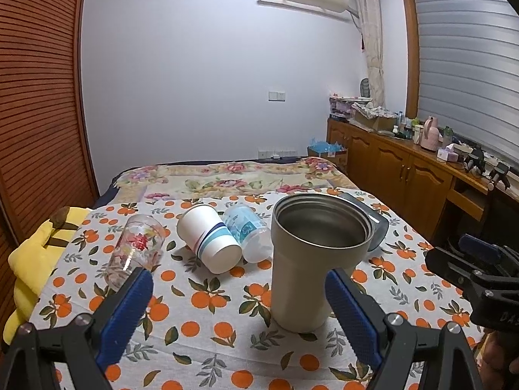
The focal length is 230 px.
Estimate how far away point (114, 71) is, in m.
1.675
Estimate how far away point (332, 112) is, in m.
2.197
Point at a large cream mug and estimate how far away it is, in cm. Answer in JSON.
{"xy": [318, 232], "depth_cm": 22.8}
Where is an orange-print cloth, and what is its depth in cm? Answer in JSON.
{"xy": [213, 373], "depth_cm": 18.3}
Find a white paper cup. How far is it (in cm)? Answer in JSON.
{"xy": [200, 227], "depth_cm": 30.9}
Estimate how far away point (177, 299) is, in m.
0.266
